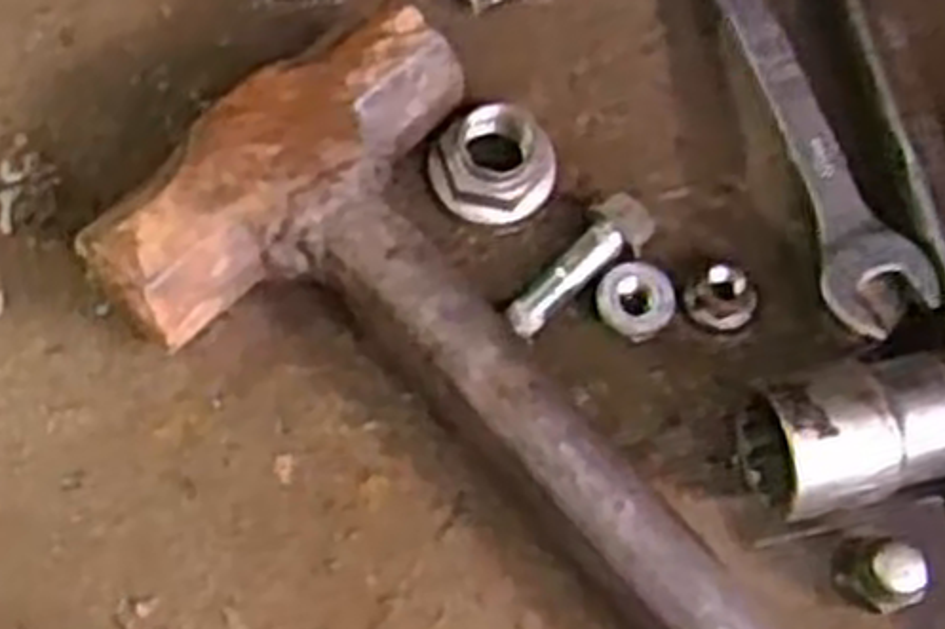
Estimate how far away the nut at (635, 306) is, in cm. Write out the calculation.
Opposite edges: (594, 301), (677, 301)
True size: about 2.6 cm
Apparent size = 677 - 594 = 83 px
Focal length: about 1460 px
Depth = focal length * true size / apparent size = 1460 * 2.6 / 83 = 45.7 cm
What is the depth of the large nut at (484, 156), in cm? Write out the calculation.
Opposite edges: (427, 164), (557, 164)
True size: about 4.2 cm
Apparent size = 557 - 427 = 130 px
Depth = focal length * true size / apparent size = 1460 * 4.2 / 130 = 47.2 cm
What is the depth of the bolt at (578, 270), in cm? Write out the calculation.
Opposite edges: (506, 316), (644, 205)
True size: about 5.6 cm
Apparent size = sqrt((644 - 506)^2 + (316 - 205)^2) = 177 px
Depth = focal length * true size / apparent size = 1460 * 5.6 / 177 = 46.2 cm
